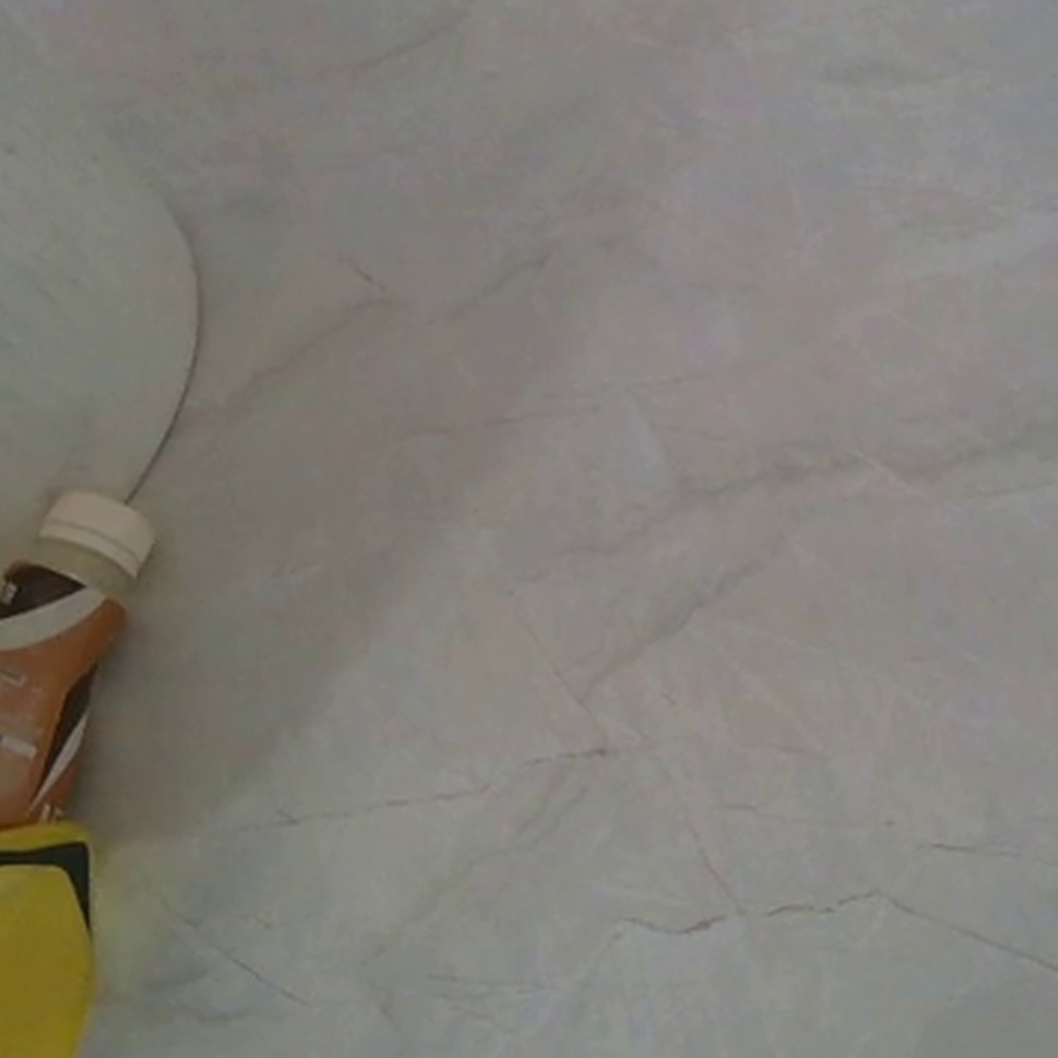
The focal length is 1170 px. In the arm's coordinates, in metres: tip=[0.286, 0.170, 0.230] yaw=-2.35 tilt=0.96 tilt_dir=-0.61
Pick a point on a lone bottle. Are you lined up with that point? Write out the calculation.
Lone bottle: at (4, 670)
Where the gripper would land if it went straight down: (871, 1033)
Offset right in the picture ≈ -0.238 m
Offset up in the picture ≈ 0.097 m
Picture right, in the arm's axes = (cos(yaw), sin(yaw)) = (cos(-2.35), sin(-2.35)) = (-0.703, -0.711)
Picture up, in the arm's axes = (-sin(yaw), cos(yaw)) = (0.711, -0.703)
Move = offset right × picture right + offset up × picture up = -0.238 × (-0.703, -0.711) + 0.097 × (0.711, -0.703) = (0.236, 0.101) m
New position = tip + move = (0.286, 0.170) + (0.236, 0.101) = (0.522, 0.271) m
Distance to move = √(0.236² + 0.101²) = 0.257 m
Lined up (within 0.02 m)? 0.257 ≥ 0.02, so no
